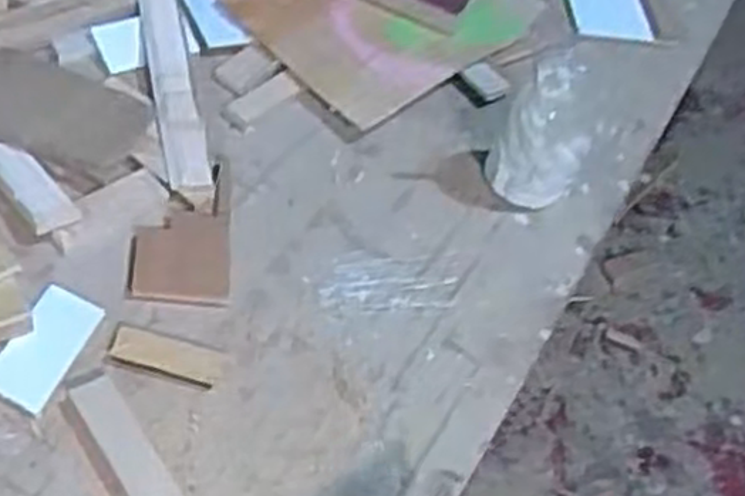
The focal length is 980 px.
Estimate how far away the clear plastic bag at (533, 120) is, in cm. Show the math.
Opposite edges: (577, 48), (509, 208)
Real size ~ 13.1 cm
Apparent size = sqrt((577 - 509)**2 + (208 - 48)**2) = 174 px
Depth = focal length * real size / apparent size = 980 * 13.1 / 174 = 73.8 cm
